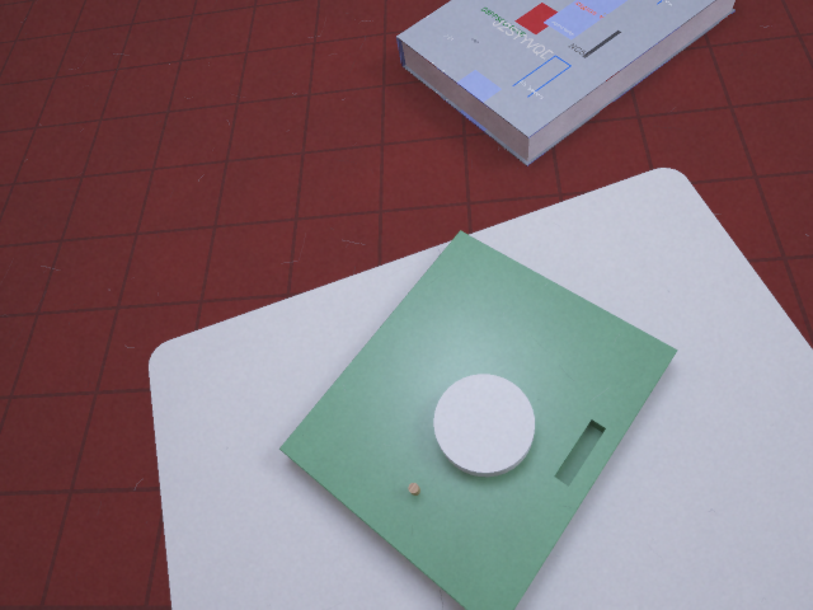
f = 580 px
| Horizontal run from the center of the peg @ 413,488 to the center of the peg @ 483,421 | 1.6 inches |
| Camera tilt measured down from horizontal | 62 deg |
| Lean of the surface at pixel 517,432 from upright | 90 deg |
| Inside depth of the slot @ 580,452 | 0.3 inches |
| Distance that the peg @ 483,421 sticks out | 0.4 inches |
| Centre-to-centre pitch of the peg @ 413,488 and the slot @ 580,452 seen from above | 2.8 inches |
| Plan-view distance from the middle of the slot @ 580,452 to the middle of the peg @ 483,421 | 1.6 inches |
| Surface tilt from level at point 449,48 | 0 deg |
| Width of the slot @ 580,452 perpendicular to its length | 0.3 inches |
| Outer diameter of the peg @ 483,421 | 1.7 inches |
